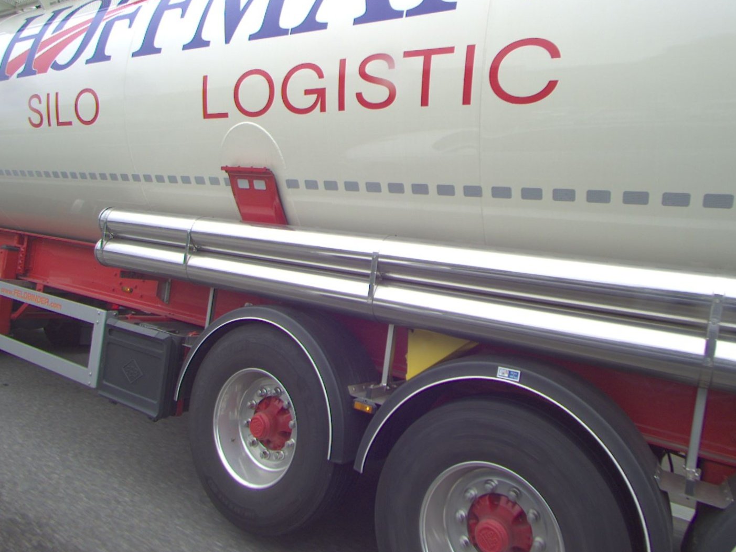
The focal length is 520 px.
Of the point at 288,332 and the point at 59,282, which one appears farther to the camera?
the point at 59,282

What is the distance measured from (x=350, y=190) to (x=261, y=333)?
4.35 feet

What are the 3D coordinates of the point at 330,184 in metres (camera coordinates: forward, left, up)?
(2.64, 0.19, 0.45)

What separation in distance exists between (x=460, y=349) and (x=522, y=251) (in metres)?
0.64

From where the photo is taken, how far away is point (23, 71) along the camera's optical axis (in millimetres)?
4154

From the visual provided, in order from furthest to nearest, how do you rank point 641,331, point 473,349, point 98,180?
point 98,180, point 641,331, point 473,349

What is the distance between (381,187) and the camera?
94.8 inches

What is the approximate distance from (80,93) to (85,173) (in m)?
0.53

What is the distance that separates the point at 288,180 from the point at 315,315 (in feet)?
2.48

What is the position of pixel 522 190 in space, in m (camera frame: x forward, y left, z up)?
(2.10, -0.63, 0.34)

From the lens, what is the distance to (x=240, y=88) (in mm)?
2869

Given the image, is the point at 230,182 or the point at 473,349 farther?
the point at 230,182

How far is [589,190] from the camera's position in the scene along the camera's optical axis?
1.91 metres

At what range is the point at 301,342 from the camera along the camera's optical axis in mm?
3036

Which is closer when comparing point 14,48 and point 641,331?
point 641,331

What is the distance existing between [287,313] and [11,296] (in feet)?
8.66

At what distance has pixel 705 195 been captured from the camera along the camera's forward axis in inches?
68.5

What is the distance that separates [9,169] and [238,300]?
8.75ft

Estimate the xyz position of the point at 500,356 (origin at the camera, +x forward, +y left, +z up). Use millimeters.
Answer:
(2484, -640, -375)

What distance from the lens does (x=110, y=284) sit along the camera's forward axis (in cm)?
431

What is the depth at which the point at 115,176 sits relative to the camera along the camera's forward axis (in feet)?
11.9

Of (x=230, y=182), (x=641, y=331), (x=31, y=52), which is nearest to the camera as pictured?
(x=230, y=182)

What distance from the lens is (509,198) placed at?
2.16 meters
